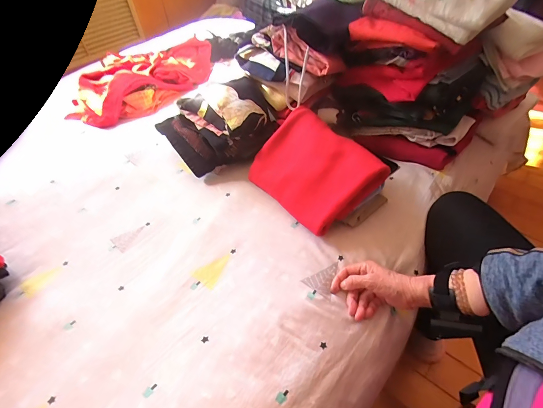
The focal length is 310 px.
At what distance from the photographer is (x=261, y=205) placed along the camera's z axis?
2.294ft

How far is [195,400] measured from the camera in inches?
16.86

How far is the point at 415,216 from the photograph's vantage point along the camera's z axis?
625 mm

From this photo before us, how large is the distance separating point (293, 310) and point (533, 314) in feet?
1.017

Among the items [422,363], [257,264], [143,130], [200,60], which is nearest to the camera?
[257,264]

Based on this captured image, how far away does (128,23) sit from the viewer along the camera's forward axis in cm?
229.5

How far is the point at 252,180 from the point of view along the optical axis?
730 millimetres

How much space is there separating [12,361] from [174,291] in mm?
261

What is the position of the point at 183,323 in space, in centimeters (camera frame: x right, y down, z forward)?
(-14.6, 19.7, 51.7)

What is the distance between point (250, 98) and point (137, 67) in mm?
768

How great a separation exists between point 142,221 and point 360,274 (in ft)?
1.552

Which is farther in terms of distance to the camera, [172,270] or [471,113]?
[471,113]

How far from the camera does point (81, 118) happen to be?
101.3cm

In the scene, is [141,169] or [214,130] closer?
[214,130]

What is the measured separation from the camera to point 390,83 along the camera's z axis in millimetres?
670

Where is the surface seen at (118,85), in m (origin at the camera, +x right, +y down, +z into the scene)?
(-0.507, -0.393, 1.045)

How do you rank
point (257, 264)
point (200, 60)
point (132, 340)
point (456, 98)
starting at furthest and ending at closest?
point (200, 60) > point (456, 98) > point (257, 264) > point (132, 340)

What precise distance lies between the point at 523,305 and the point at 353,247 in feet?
0.874

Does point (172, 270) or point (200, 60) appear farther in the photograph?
point (200, 60)

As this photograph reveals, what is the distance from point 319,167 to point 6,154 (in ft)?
3.052

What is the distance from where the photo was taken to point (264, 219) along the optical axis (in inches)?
26.19

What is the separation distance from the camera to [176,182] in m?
0.781

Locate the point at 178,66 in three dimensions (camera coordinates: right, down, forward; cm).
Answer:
(-35.7, -52.9, 120.9)
